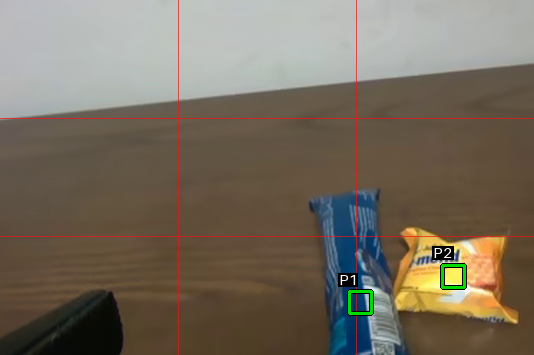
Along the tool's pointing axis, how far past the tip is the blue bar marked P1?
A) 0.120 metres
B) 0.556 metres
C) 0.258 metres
A
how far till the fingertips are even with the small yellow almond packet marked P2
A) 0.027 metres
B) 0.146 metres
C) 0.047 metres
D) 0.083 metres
B
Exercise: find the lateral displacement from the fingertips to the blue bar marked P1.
0.017 metres to the right
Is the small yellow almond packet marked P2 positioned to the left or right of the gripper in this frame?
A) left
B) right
B
